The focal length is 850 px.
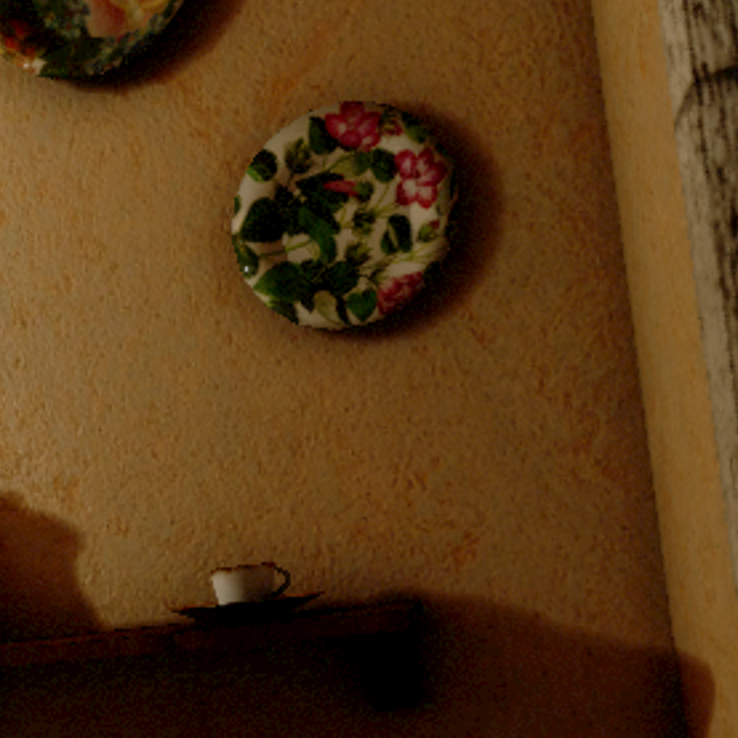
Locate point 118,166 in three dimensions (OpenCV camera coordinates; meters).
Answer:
(-0.38, -0.29, 1.31)

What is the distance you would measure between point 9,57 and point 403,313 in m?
0.70

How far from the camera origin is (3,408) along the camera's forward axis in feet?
4.10

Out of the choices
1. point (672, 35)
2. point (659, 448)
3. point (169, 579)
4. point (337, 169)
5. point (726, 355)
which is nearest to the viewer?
point (726, 355)

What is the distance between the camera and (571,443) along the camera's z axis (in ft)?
3.77

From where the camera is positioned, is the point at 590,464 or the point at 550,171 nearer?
the point at 590,464

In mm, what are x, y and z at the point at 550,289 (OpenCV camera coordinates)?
(219, -86, 1196)

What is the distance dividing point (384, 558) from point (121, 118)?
75cm

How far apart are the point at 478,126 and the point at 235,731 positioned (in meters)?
0.87

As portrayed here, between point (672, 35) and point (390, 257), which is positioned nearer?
point (672, 35)

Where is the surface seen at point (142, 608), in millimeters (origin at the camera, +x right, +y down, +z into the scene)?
(-325, 344, 1158)

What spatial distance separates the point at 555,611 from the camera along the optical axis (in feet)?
3.62

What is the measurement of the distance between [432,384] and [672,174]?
1.22ft

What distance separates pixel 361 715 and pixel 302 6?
977 millimetres

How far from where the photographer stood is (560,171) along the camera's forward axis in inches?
48.3

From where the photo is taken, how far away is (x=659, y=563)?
3.63 feet

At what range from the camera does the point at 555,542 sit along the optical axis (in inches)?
44.2

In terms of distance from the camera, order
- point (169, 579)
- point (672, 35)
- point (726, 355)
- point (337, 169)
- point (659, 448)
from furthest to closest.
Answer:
point (337, 169)
point (169, 579)
point (659, 448)
point (672, 35)
point (726, 355)

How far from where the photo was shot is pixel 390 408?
1184 millimetres

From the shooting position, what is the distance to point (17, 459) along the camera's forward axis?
1.23 meters

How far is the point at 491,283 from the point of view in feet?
3.96

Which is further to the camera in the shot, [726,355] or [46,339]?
[46,339]

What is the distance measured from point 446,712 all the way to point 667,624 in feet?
0.95
